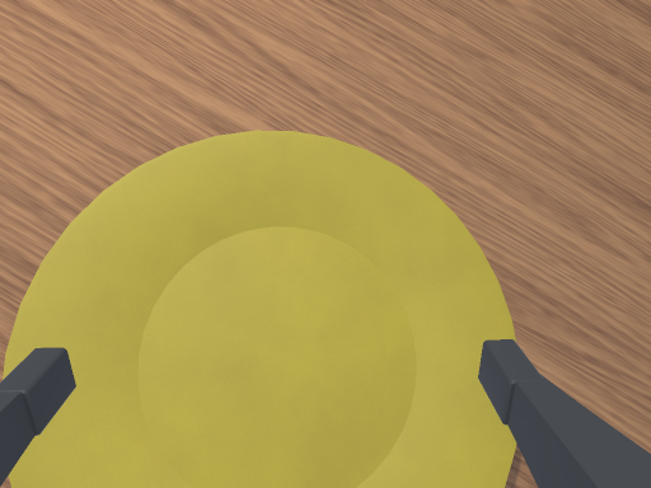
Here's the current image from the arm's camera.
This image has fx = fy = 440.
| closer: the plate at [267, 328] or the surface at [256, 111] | The plate at [267, 328] |
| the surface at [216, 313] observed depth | 21.4 centimetres |
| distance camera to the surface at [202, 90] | 25.1 centimetres |
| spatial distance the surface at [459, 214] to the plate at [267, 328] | 12.9 centimetres |
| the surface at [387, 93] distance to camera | 27.2 centimetres |
